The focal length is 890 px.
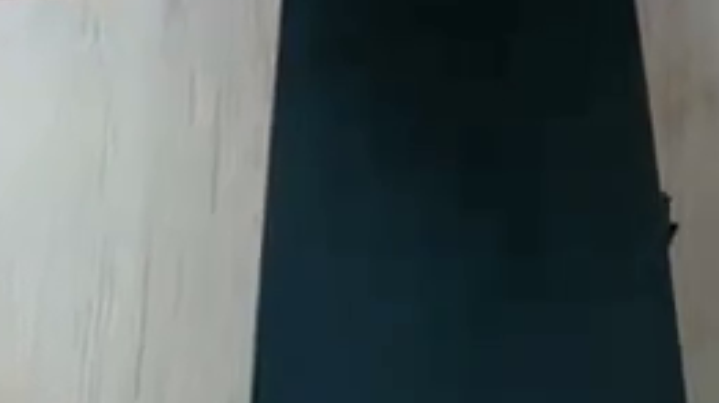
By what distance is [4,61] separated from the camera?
0.644 feet

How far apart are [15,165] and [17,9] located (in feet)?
0.131

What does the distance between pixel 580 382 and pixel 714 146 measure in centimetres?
9.9

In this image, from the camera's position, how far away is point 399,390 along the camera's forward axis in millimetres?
101

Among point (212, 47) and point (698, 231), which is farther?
point (212, 47)

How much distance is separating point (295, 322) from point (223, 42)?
10.4 cm

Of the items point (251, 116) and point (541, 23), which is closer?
point (541, 23)

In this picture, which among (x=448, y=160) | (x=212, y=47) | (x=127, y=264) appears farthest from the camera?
(x=212, y=47)

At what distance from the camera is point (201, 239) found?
0.572 ft

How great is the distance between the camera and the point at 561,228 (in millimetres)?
110

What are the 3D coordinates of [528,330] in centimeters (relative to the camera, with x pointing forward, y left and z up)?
(10.4, -2.0, -1.5)

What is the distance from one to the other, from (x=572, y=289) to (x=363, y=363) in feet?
0.087

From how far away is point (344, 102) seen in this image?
121mm

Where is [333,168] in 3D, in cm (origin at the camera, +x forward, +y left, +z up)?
(11.6, 0.3, 0.4)

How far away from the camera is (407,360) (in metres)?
0.103

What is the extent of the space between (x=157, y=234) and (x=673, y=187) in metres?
0.102

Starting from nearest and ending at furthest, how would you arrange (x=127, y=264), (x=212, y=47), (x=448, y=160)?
(x=448, y=160) < (x=127, y=264) < (x=212, y=47)

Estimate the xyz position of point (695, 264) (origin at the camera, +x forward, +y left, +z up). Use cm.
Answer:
(16.9, -6.5, -1.2)

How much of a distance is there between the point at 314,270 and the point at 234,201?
0.072 meters

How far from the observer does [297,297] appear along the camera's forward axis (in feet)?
0.353

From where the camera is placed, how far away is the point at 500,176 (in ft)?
0.374

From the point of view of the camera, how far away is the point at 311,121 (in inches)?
4.72

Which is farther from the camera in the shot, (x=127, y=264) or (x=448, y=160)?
(x=127, y=264)
